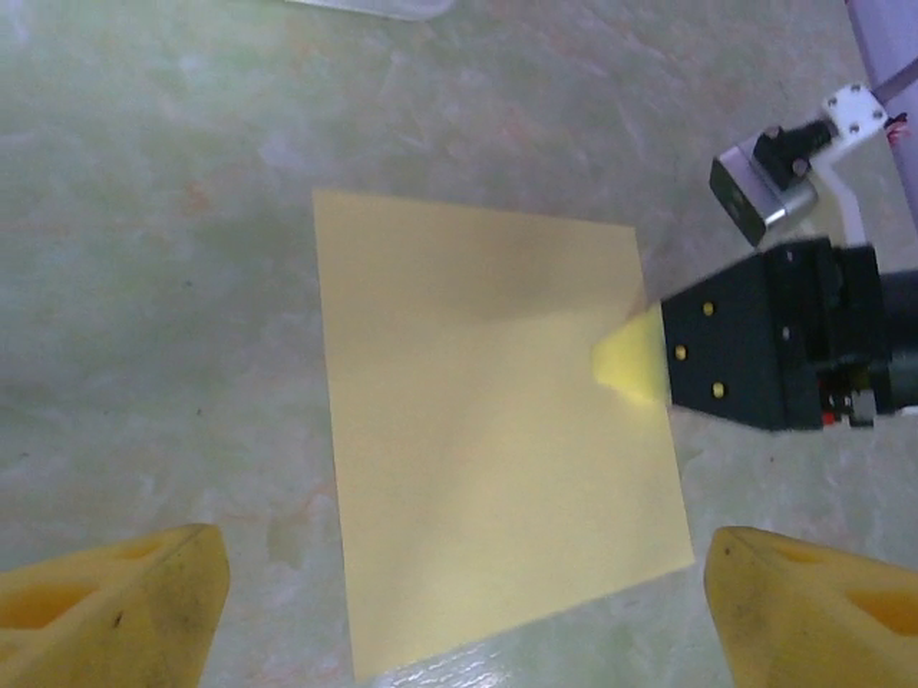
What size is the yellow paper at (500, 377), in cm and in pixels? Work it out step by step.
Real span ≈ 19.5 cm
Edge pixels: (485, 211), (524, 622)
Apparent span = √((524 − 485)² + (622 − 211)²) = 413 px
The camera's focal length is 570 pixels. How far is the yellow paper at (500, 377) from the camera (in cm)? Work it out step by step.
Distance = focal length × real span / apparent span = 570 × 19.5 / 413 = 26.9 cm
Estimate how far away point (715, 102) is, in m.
0.42
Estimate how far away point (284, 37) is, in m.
0.25
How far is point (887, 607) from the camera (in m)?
0.07
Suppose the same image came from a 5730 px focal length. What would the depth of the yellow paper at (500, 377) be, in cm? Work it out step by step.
Distance = focal length × real span / apparent span = 5730 × 19.5 / 413 = 270.5 cm
